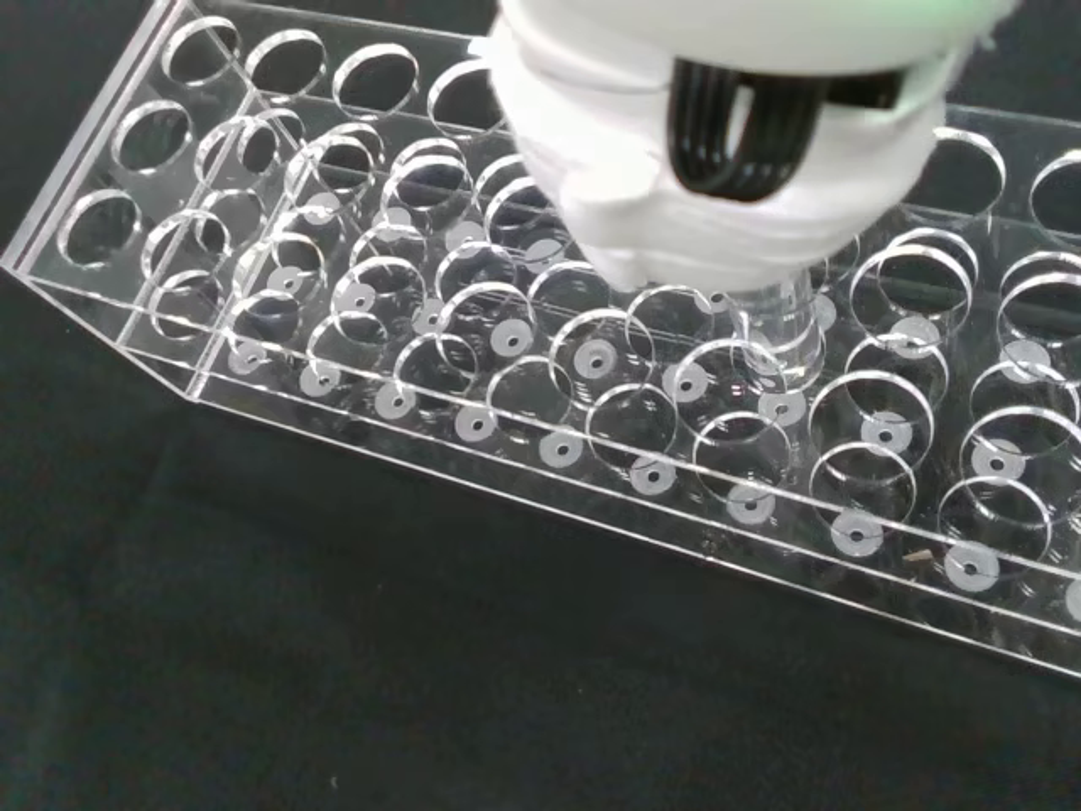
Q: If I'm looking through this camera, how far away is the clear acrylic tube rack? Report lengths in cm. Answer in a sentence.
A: Seen from the camera, the clear acrylic tube rack lies at a depth of 29.0cm.
